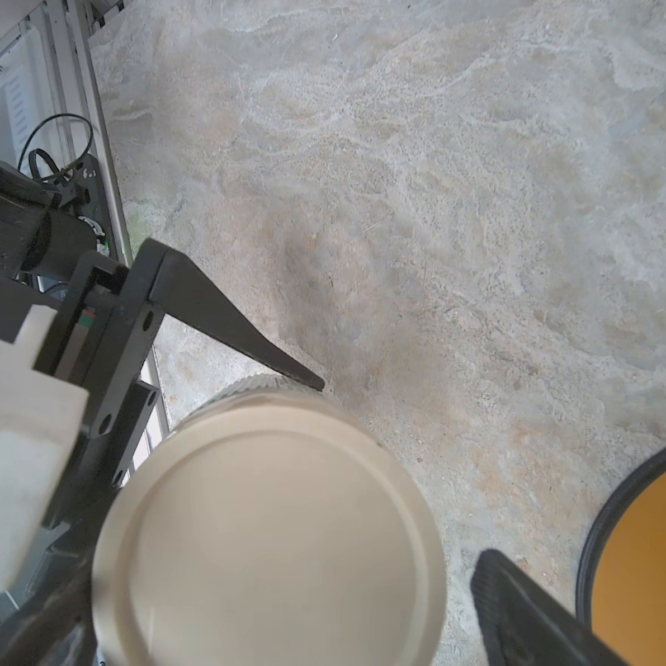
- How far are the fingers' ends from the round cream lid at (268, 552), in centimetres?
= 1.7
